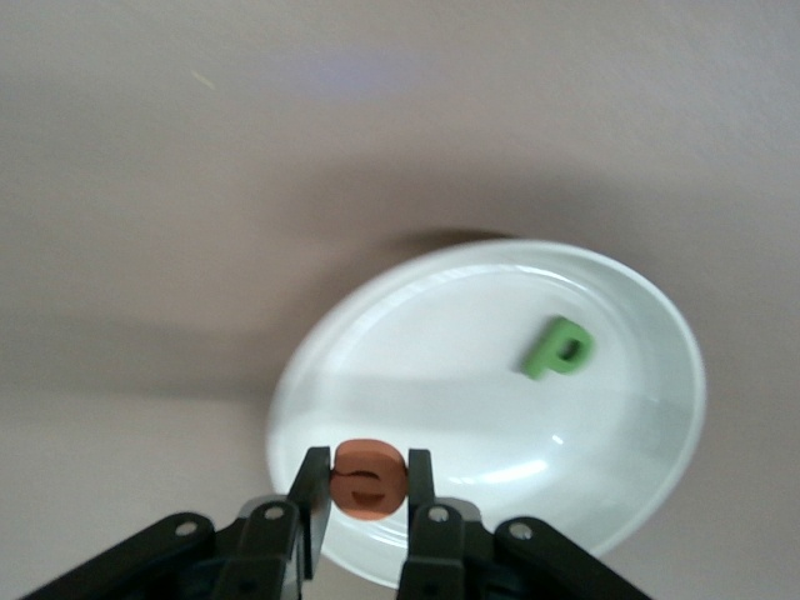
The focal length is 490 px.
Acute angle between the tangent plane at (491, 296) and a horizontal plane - 7°
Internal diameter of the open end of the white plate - 7 inches
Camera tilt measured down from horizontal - 66°
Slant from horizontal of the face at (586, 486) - 23°
